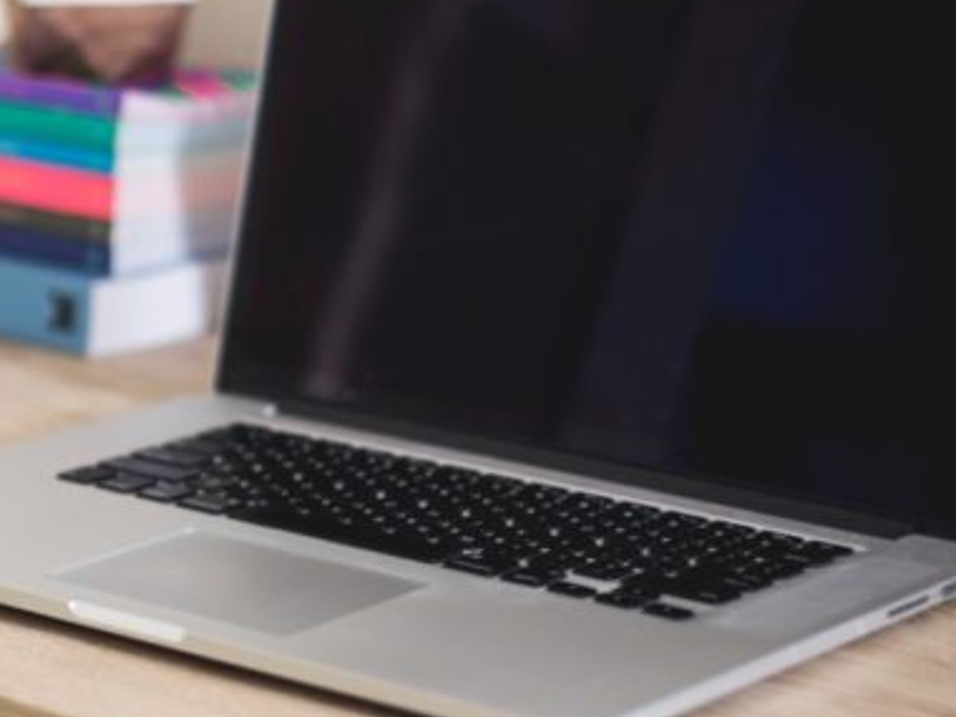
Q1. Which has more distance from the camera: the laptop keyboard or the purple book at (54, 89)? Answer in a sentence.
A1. The purple book is the more distant one.

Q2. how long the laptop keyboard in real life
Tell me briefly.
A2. Around 28 centimeters long.

